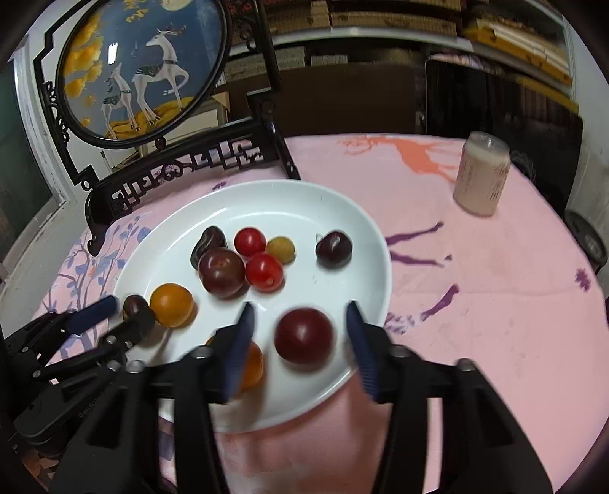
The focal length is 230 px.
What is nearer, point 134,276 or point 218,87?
point 134,276

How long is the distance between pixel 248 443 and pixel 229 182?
1.130ft

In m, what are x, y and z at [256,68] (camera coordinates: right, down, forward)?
(-0.205, -0.821, 0.821)

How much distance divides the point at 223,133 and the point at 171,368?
1.107 ft

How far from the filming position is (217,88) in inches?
34.12

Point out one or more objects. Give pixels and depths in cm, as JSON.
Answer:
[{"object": "pale can", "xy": [481, 173], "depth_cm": 19.2}, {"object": "dark red plum", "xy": [304, 339], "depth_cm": 11.9}, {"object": "carved black screen stand", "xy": [182, 167], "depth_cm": 33.3}, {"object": "pink tablecloth", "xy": [475, 288], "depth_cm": 16.2}, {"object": "white plate", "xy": [375, 243], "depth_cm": 17.8}]

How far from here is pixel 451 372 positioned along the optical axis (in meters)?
0.064

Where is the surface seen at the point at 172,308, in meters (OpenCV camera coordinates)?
(-0.100, 0.047, 0.158)

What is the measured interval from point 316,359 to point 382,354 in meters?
0.054

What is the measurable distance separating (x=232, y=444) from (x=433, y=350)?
155 millimetres

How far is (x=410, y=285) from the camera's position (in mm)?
178

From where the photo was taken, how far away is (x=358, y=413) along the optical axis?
0.392ft

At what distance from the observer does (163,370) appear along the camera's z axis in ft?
0.226

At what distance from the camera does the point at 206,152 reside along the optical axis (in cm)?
32.8

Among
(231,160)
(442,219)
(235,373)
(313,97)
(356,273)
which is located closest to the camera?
(235,373)

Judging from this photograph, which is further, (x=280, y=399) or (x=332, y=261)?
(x=332, y=261)

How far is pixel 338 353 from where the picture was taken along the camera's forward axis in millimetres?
136

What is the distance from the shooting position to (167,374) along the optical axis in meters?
0.067
